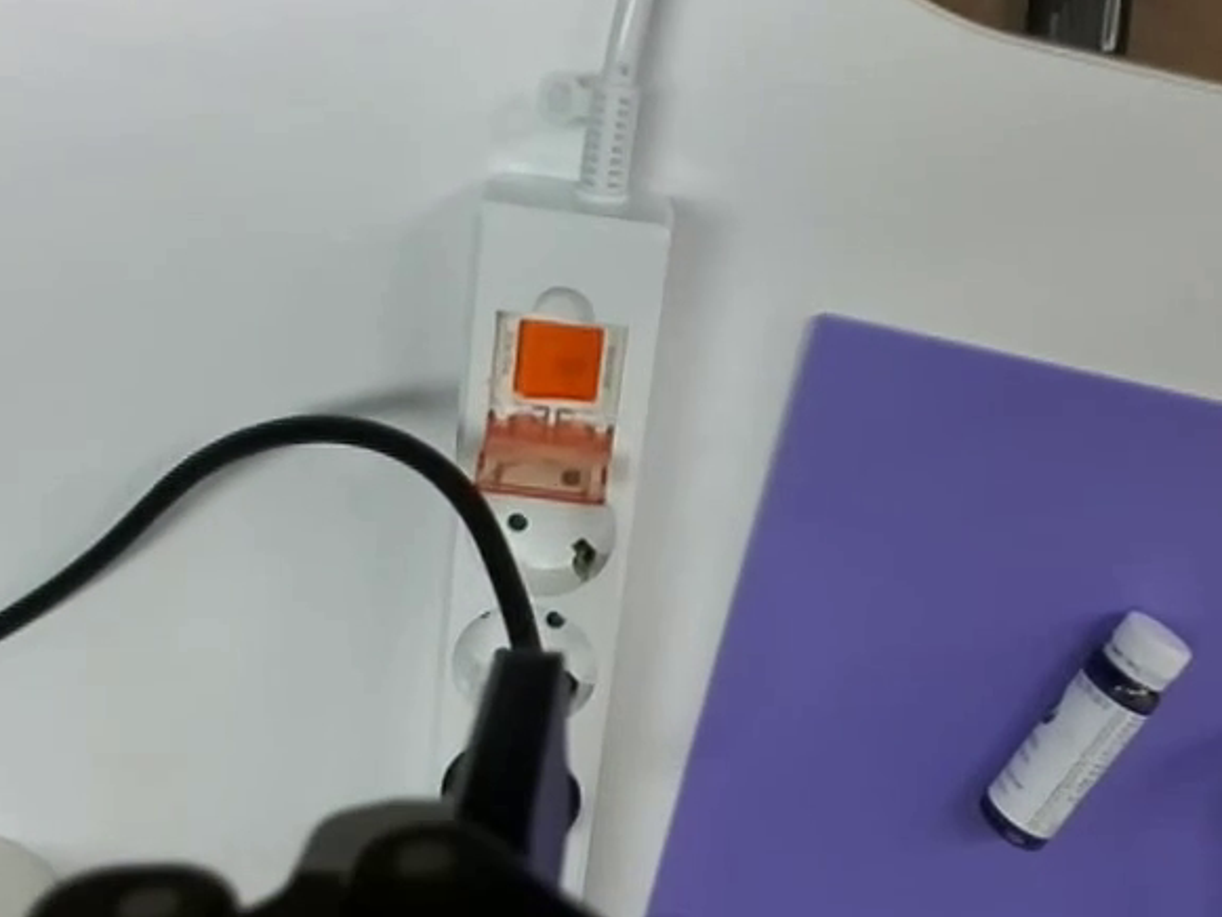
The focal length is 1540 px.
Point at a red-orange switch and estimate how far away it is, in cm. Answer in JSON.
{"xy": [558, 362], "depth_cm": 39.5}
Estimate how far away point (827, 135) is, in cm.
40.7
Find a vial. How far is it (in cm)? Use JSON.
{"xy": [1082, 732], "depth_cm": 46.5}
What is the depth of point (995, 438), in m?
0.444
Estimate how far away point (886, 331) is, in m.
0.430
